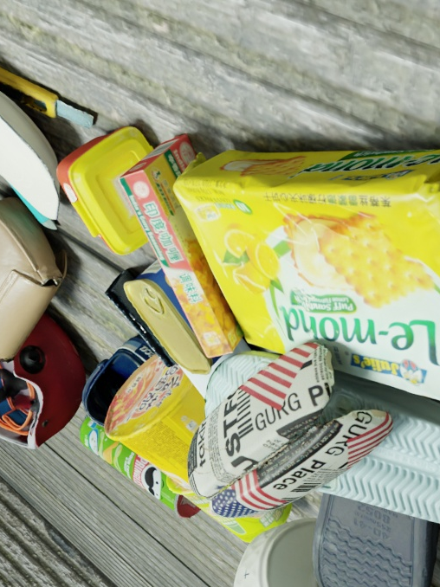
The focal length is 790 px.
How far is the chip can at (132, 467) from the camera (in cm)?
120.0
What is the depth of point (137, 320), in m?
0.803
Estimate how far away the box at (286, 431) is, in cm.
56.7
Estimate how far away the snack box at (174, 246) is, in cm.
61.0
